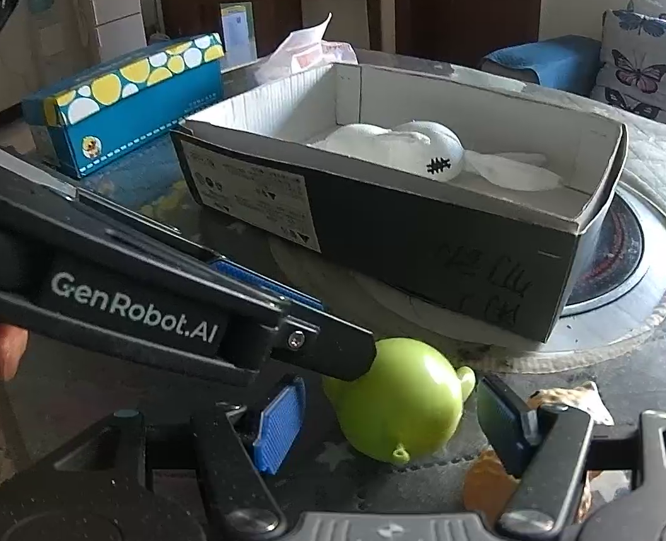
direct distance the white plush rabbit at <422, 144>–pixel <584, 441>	27 centimetres
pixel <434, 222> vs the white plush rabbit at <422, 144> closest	pixel <434, 222>
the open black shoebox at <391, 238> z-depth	25 centimetres
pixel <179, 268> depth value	8 centimetres
